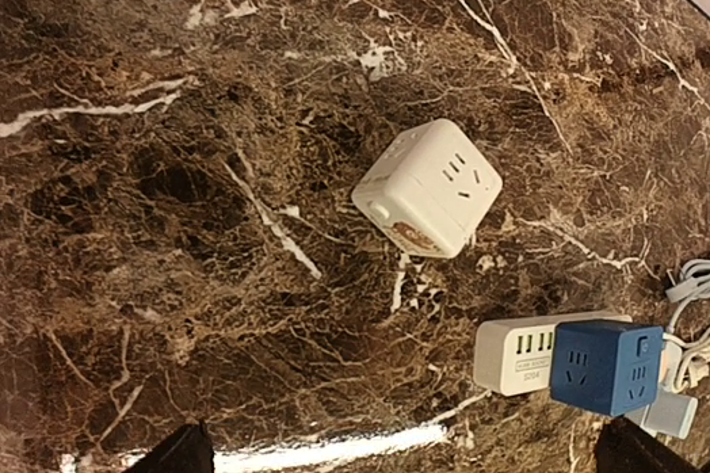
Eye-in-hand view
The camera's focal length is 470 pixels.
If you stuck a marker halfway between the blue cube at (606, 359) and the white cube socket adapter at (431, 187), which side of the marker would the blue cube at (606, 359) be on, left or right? Right.
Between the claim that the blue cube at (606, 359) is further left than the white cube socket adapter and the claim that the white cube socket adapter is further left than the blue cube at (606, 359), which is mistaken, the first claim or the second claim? The first claim.
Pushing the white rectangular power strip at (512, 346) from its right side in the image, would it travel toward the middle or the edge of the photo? The middle.
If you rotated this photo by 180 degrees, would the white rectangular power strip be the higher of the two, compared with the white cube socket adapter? Yes.
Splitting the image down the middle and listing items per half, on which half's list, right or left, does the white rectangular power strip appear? Right.
